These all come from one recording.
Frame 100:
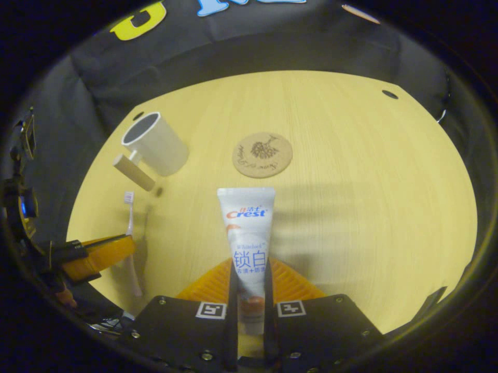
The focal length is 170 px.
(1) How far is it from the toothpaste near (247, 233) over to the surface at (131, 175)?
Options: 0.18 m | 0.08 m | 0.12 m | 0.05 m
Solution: 0.18 m
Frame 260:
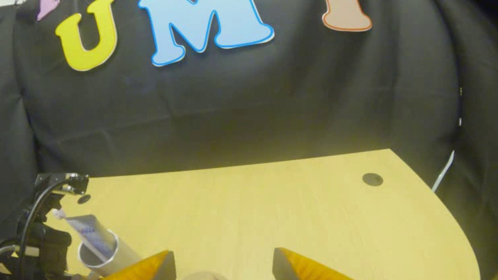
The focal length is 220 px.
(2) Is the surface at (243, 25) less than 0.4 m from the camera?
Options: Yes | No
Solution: No
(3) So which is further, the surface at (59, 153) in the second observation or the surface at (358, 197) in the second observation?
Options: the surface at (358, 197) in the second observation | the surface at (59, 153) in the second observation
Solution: the surface at (59, 153) in the second observation
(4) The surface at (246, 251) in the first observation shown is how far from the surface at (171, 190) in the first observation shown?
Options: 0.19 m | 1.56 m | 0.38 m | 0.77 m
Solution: 0.19 m
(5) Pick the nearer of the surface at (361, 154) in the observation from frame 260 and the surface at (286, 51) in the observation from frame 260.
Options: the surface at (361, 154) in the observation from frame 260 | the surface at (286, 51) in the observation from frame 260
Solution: the surface at (286, 51) in the observation from frame 260
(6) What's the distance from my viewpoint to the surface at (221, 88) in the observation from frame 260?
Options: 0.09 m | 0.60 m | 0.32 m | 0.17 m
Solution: 0.60 m
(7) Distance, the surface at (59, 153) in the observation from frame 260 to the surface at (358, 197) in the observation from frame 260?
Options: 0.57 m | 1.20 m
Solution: 1.20 m
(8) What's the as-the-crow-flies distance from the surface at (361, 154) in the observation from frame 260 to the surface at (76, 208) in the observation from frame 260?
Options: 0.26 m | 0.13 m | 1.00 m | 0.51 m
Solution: 1.00 m
